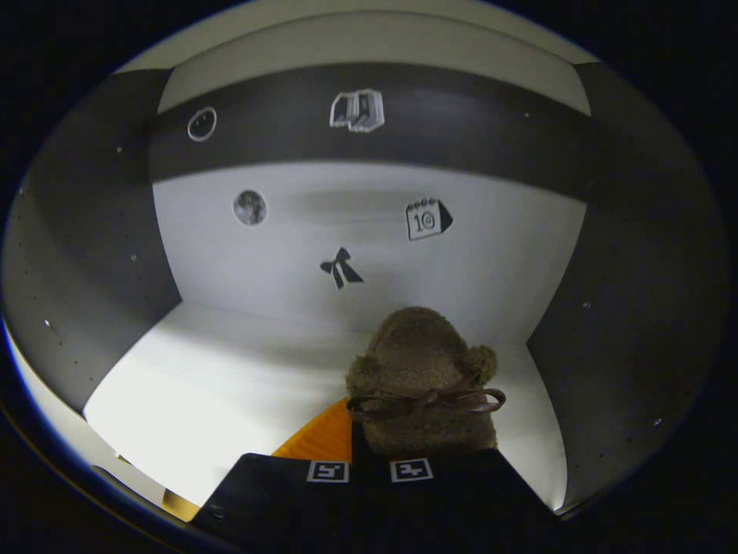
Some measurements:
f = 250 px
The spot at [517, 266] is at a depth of 217 mm.
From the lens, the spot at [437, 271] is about 232 mm away.
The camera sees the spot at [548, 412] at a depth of 162 mm.
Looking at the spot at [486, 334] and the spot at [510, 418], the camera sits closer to the spot at [510, 418].
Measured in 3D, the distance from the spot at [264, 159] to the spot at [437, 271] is 207 mm.
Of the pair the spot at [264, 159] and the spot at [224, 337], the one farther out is the spot at [224, 337].
